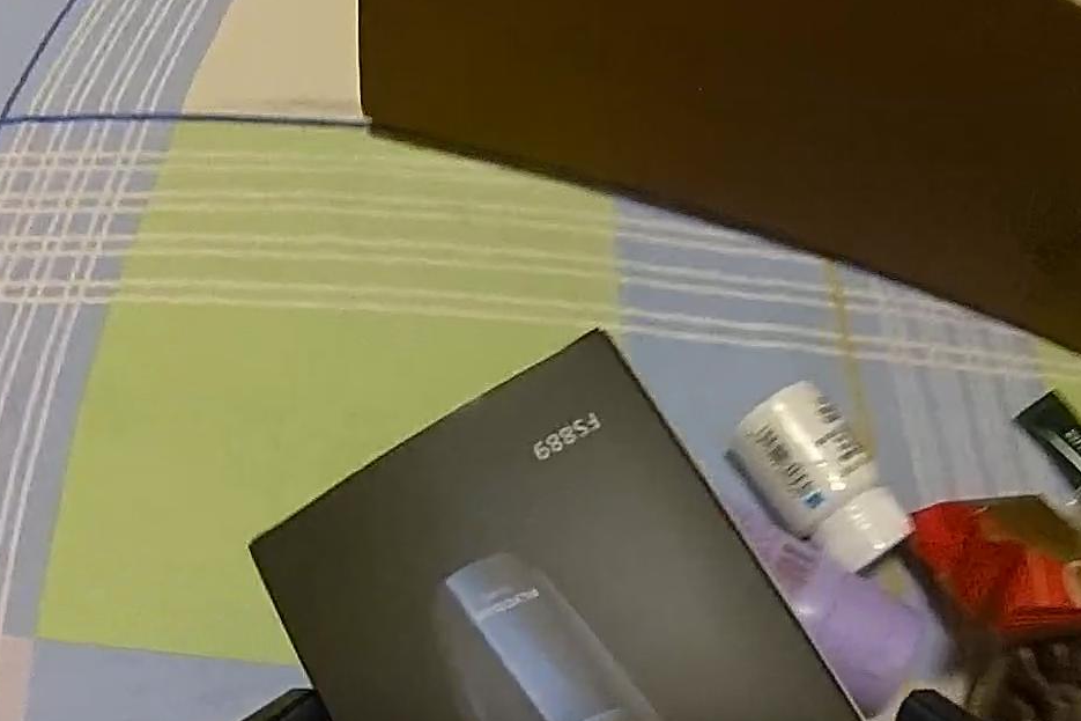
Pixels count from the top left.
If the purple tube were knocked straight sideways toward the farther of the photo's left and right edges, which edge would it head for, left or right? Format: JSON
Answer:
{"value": "left"}
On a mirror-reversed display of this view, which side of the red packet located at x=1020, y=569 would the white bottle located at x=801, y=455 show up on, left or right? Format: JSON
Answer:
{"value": "right"}
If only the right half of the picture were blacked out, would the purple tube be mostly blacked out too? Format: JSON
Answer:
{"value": "yes"}
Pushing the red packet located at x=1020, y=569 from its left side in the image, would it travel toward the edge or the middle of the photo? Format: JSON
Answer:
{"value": "the edge"}
